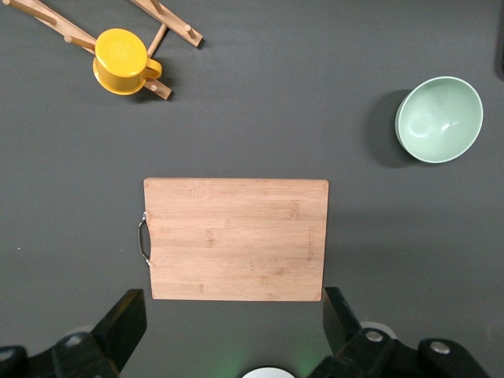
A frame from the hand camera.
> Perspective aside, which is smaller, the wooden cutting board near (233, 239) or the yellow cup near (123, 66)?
the yellow cup
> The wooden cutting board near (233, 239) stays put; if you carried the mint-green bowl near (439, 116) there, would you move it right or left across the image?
left
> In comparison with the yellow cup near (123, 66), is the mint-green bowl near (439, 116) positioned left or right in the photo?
right
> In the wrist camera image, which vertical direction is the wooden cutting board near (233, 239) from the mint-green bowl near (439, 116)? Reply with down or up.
down
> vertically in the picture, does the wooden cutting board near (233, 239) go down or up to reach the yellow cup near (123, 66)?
up
